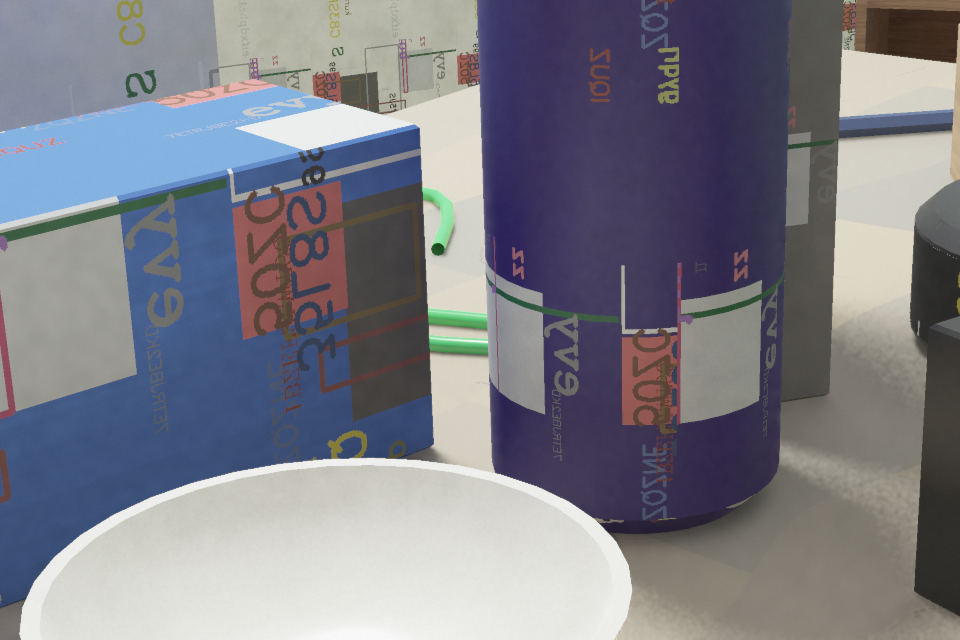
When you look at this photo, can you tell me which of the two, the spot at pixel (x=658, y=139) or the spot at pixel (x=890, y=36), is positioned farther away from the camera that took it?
spot at pixel (x=890, y=36)
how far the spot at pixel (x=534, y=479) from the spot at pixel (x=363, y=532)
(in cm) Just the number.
4.8
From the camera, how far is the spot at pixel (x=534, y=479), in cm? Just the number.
37.8
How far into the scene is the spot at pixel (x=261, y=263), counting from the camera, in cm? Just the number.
37.7
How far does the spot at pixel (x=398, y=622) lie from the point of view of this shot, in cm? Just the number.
33.6
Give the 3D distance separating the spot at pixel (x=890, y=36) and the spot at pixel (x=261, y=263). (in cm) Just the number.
182.5
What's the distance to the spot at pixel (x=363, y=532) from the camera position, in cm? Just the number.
34.4
